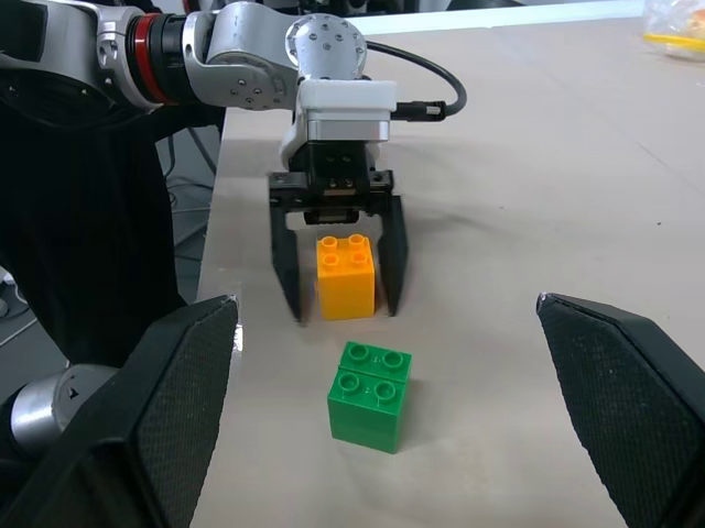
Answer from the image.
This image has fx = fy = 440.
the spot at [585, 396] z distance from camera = 8 cm
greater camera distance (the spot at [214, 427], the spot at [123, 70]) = the spot at [123, 70]
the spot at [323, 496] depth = 18 cm
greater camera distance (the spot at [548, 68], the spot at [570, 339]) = the spot at [548, 68]
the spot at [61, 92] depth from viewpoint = 28 cm
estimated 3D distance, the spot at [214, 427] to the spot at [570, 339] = 7 cm
